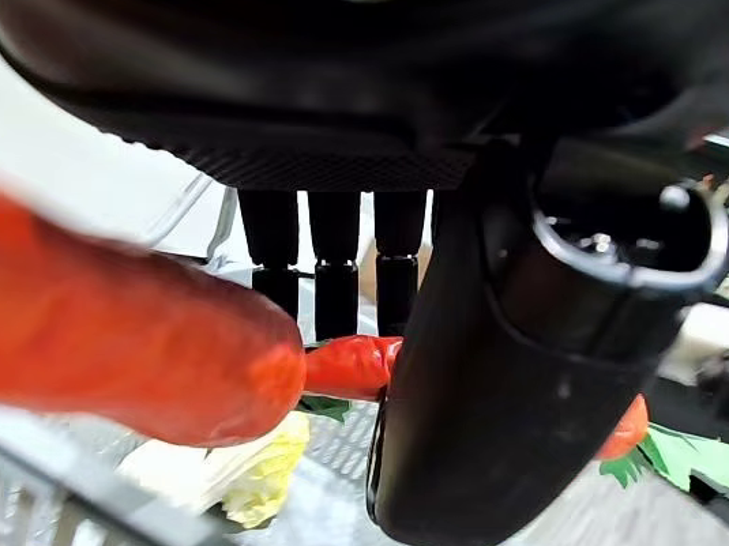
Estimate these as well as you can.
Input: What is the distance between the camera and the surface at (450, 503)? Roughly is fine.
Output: 77 mm
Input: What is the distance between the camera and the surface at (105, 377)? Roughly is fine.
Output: 87 mm
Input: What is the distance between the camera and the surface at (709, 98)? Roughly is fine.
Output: 52 mm
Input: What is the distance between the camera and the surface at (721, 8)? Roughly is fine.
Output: 42 mm
